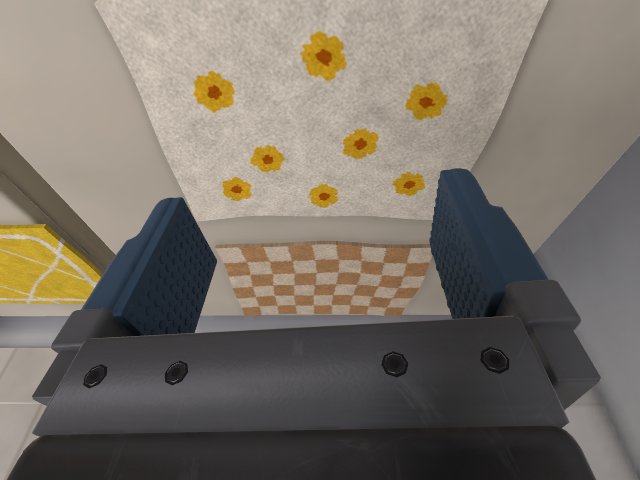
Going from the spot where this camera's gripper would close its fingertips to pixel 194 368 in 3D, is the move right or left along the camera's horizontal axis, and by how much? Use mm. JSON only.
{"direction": "left", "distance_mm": 23}

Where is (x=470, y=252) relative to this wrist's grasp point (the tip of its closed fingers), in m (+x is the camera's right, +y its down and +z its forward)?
(0.044, 0.011, -0.043)

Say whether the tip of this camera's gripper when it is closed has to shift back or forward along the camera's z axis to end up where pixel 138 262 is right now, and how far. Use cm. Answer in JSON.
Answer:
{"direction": "back", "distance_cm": 3.1}

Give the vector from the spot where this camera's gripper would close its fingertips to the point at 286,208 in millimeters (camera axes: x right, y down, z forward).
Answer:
(-36, -29, 240)

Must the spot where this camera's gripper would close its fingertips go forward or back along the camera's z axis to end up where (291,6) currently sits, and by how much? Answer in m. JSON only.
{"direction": "forward", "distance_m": 0.082}

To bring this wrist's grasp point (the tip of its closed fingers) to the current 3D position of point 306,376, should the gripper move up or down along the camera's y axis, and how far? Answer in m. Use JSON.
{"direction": "down", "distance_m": 0.033}

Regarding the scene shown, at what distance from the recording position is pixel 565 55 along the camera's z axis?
242 millimetres

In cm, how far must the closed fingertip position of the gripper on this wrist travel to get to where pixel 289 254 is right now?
31.9

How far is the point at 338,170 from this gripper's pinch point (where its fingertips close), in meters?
0.207

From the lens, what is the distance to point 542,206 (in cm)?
37.5

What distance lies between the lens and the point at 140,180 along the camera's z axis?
34.6 centimetres

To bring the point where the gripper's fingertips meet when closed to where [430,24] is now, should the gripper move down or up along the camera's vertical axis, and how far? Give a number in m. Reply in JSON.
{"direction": "up", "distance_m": 0.140}

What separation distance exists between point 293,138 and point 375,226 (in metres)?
0.163

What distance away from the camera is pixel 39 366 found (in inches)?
24.29

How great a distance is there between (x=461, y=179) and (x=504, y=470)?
0.270ft

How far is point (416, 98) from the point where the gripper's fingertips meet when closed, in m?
0.191

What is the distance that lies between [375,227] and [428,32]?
8.81 inches

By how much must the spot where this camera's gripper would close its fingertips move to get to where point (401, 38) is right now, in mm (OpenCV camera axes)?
(60, -135, 97)

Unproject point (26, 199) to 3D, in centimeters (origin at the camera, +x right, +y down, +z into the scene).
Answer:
(-35.9, -4.9, 39.4)

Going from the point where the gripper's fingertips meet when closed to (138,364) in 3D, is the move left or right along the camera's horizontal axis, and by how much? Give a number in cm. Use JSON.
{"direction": "left", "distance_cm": 3.5}
